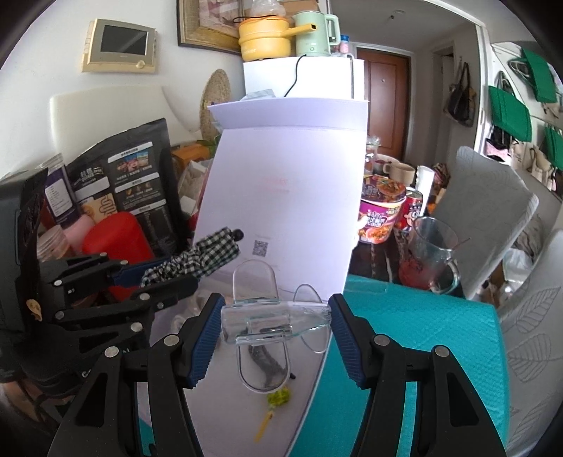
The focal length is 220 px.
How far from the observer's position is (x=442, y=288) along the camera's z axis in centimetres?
26.5

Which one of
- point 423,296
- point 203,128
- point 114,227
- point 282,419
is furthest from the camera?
point 203,128

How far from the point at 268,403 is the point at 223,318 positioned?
173 millimetres

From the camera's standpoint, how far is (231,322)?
102mm

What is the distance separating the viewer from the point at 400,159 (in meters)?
3.132

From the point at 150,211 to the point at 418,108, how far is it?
3536mm

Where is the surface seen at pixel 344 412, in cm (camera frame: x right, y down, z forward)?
(7.6, 19.4, 17.7)

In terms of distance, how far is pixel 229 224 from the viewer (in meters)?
0.290

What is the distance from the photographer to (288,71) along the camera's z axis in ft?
2.210

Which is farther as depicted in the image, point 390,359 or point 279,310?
point 279,310

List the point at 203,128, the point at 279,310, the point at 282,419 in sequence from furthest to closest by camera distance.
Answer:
the point at 203,128 → the point at 282,419 → the point at 279,310

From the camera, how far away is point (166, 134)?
28.9cm

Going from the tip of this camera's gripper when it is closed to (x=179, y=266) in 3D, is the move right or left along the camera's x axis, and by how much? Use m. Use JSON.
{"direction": "left", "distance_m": 0.077}

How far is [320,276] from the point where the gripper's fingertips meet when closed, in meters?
0.128

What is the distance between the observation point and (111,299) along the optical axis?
25.7 cm

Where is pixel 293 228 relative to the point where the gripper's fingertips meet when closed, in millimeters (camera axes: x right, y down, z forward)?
(20, -50, 131)

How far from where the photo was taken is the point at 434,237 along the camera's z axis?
11.03 inches

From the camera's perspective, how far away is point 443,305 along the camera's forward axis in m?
0.253

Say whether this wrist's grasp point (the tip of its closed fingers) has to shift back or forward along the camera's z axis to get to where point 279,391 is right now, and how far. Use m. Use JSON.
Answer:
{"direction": "forward", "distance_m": 0.060}

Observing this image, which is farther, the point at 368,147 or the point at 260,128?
the point at 368,147

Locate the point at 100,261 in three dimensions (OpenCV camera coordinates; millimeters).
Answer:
(-151, 18, 141)

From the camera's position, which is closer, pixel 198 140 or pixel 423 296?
pixel 423 296

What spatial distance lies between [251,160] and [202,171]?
0.490 feet

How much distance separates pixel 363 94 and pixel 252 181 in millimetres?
745

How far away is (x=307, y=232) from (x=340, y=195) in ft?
0.198

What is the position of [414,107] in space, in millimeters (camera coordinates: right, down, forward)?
(2093, -2002, 2329)

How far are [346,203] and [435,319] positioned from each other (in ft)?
0.727
